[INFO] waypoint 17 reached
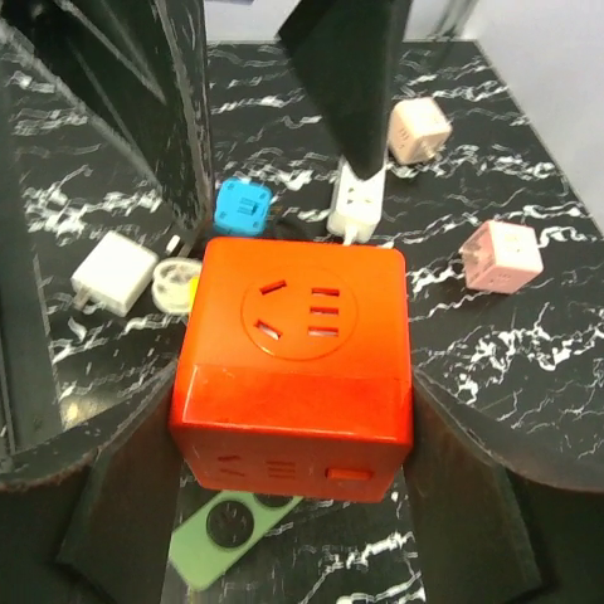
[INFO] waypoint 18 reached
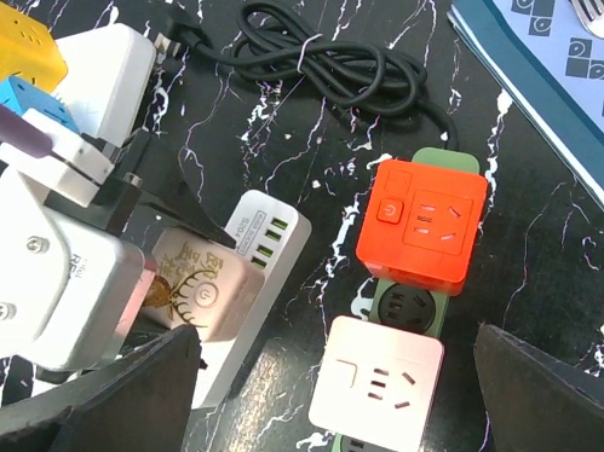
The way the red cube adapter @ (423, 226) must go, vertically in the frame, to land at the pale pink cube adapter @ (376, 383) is down.
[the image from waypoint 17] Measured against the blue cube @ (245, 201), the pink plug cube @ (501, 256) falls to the right in the image.
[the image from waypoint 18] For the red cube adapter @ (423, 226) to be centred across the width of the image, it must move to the left.
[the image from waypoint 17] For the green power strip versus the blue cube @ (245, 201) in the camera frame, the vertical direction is down.
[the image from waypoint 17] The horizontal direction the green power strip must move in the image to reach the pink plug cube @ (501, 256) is right.
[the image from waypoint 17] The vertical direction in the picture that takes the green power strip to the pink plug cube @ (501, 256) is up.
